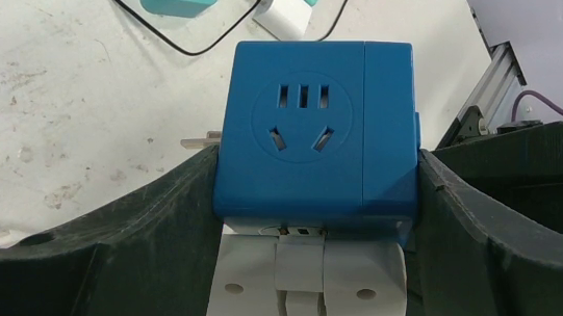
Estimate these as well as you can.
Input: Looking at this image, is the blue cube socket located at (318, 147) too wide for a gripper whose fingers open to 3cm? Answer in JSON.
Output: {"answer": true}
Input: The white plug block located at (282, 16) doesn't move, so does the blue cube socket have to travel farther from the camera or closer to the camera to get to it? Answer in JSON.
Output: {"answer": "farther"}
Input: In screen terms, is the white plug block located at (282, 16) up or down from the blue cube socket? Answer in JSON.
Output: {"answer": "up"}
